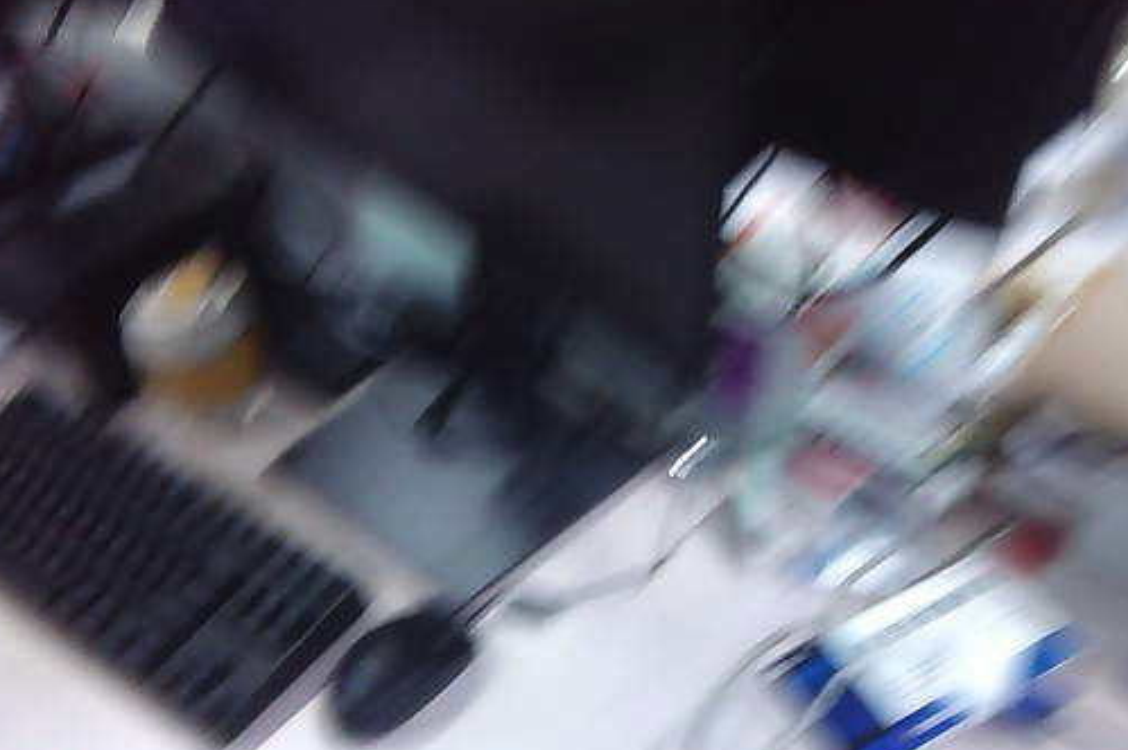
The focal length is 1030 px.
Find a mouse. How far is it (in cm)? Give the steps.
Position in the image: (398, 669)
Opposite edges: (332, 727), (457, 615)
Apparent size = sqrt((457 - 332)**2 + (727 - 615)**2) = 168 px
Physical size ~ 10.5 cm
Distance = focal length * physical size / apparent size = 1030 * 10.5 / 168 = 64.4 cm
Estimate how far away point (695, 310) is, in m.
0.487
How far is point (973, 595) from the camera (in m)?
0.723
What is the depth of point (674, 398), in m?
0.815
